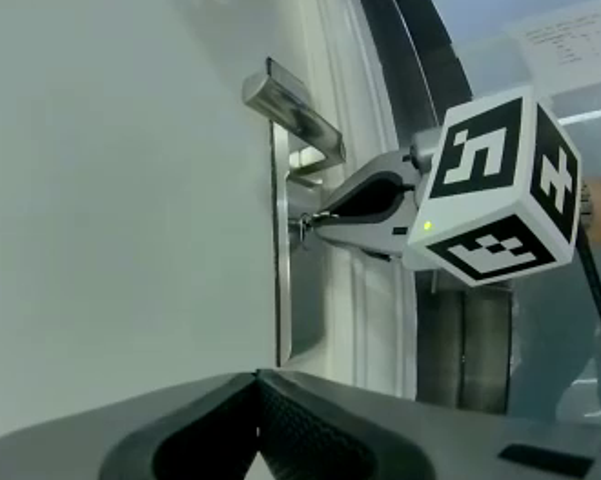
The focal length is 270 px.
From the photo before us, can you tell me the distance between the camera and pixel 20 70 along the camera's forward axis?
9.0 centimetres

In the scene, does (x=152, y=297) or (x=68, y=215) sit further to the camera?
(x=152, y=297)

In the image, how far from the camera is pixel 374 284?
0.334 m

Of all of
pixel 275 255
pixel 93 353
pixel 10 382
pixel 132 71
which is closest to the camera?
pixel 10 382

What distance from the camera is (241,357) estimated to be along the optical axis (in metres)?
0.205

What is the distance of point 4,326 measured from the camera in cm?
8.2

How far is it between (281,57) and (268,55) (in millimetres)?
28

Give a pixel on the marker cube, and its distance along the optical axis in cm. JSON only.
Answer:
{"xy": [496, 186], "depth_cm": 10.5}

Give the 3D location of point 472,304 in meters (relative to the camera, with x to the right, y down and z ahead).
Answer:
(0.391, 0.143, 0.581)

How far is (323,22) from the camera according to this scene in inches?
14.41

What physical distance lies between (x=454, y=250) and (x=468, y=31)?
0.847 meters

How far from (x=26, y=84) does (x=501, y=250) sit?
0.864 ft

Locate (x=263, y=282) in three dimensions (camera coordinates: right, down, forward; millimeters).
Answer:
(-32, 38, 236)

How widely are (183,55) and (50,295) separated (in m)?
0.208

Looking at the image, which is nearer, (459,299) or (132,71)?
(132,71)

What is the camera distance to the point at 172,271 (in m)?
0.166

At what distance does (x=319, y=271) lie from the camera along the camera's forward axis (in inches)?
11.63

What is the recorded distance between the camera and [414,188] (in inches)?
7.88
